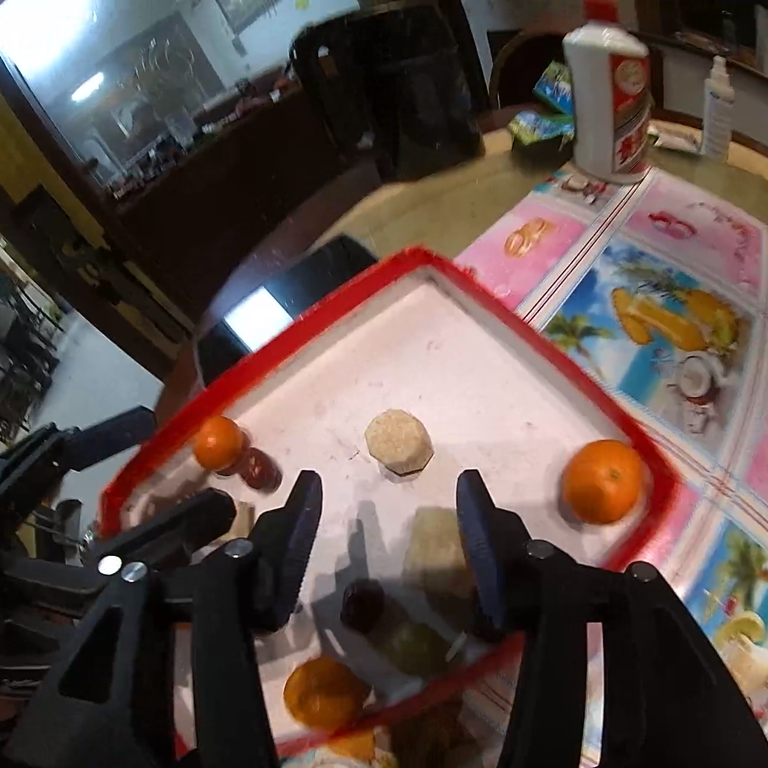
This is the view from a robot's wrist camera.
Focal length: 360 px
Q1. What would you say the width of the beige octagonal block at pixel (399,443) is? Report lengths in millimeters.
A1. ~33 millimeters

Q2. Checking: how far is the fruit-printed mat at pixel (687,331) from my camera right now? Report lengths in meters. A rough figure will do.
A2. ~0.16 meters

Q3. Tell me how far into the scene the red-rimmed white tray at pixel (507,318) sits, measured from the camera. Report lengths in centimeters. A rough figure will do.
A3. ~18 centimeters

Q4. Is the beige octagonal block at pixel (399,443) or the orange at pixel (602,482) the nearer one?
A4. The orange

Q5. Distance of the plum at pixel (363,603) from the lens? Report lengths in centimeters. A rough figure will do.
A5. ~14 centimeters

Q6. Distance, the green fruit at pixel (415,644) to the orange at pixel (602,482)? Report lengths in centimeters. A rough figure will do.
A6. ~10 centimeters

